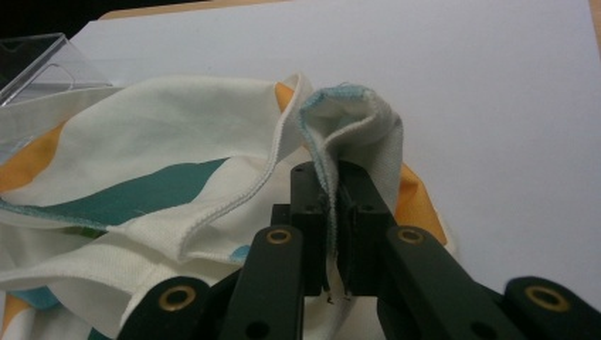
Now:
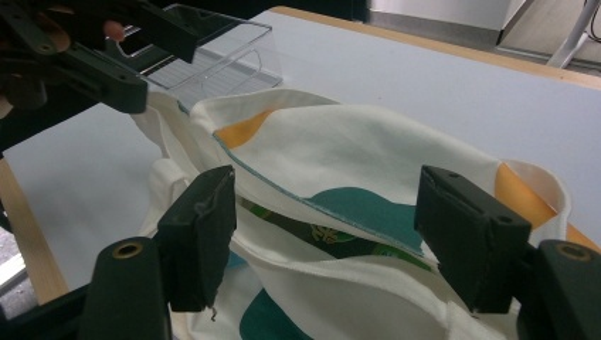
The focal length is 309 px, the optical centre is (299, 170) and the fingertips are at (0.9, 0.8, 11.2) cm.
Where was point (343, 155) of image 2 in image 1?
[152, 136]
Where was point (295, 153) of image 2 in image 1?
[105, 153]
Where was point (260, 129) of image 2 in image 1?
[60, 143]
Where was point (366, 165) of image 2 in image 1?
[178, 138]
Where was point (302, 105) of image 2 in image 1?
[96, 102]
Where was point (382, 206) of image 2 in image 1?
[187, 172]
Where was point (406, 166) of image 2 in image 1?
[212, 124]
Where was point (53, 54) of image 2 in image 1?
out of view
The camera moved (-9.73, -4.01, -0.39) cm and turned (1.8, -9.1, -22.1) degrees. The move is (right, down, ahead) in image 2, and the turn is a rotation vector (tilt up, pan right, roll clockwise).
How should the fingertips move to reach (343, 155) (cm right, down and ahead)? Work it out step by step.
In image 1: (152, 136)
Lens distortion: small
Corrected for the turn = (152, 136) rotated by (-1.8, 9.1, 22.1) degrees = (228, 107)
Shift in x = 228 - 343 = -115 px
Pixels from centre = 228 - 299 = -71 px
Depth = (focal length * move right - pixels from centre * move ahead) / shift = (309 * (-9.73) - (-71) * (-0.39)) / (-115) = (-3006.57 - 27.69) / (-115) = -3034.26 / (-115) = 26.4 cm
Right of the camera = (x - centre x) * depth / focal length = (343 - 299) * 26.4 / 309 = 3.8 cm
Down from the camera = (y - centre y) * depth / focal length = (155 - 170) * 26.4 / 309 = -1.3 cm
Offset = (right, down, depth) - fingertips = (3.8, -1.3, 26.4) - (0.9, 0.8, 11.2) = (2.9, -2.1, 15.2) cm
Would closing now pinch that exact spot? no
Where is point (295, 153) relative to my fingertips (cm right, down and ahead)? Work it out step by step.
In image 1: (105, 153)
Lens distortion: small
Corrected for the turn = (105, 153) rotated by (-1.8, 9.1, 22.1) degrees = (184, 106)
Shift in x = 184 - 295 = -111 px
Pixels from centre = 184 - 299 = -115 px
Depth = (focal length * move right - pixels from centre * move ahead) / shift = (309 * (-9.73) - (-115) * (-0.39)) / (-111) = (-3006.57 - 44.85) / (-111) = -3051.42 / (-111) = 27.5 cm
Right of the camera = (x - centre x) * depth / focal length = (295 - 299) * 27.5 / 309 = -0.4 cm
Down from the camera = (y - centre y) * depth / focal length = (153 - 170) * 27.5 / 309 = -1.5 cm
Offset = (right, down, depth) - fingertips = (-0.4, -1.5, 27.5) - (0.9, 0.8, 11.2) = (-1.3, -2.3, 16.3) cm
Would closing now pinch that exact spot? no
